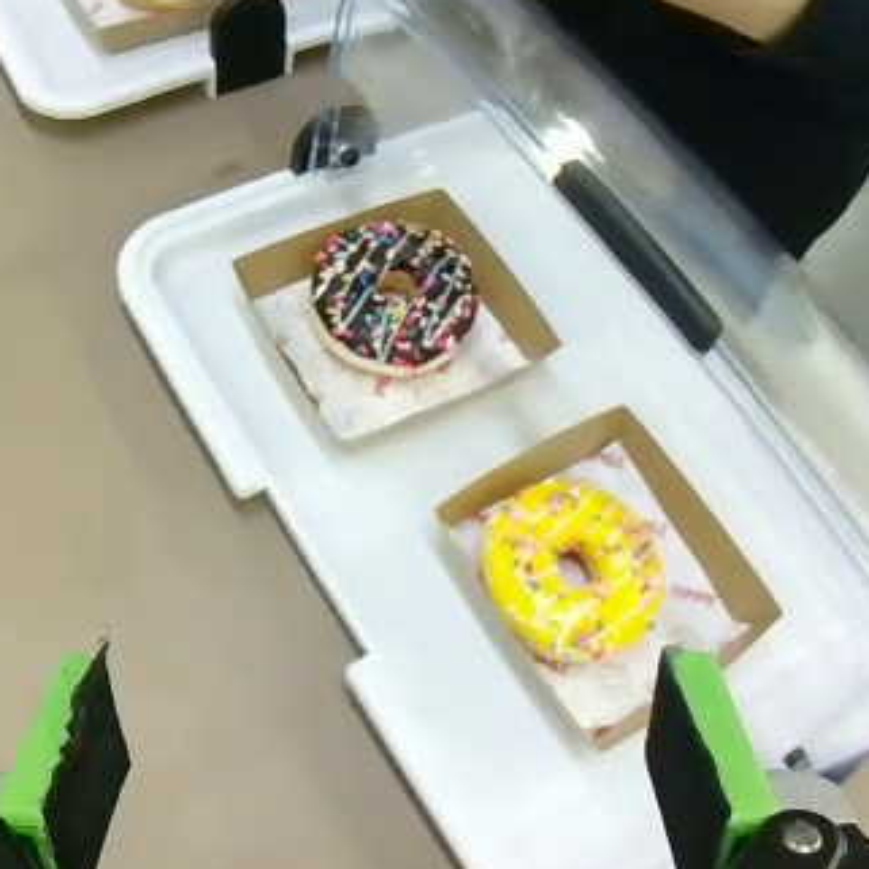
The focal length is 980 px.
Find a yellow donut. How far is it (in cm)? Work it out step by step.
Position in the image: (559, 518)
Opposite edges: (533, 485), (614, 647)
Size in the image = √((614 − 533)² + (647 − 485)²) = 181 px
True size ≈ 8.9 cm
Distance from the camera = focal length × true size ÷ size in the image = 980 × 8.9 ÷ 181 = 48.2 cm
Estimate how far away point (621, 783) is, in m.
0.43
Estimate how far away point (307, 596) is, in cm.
47.6
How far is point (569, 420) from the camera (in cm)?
53.7
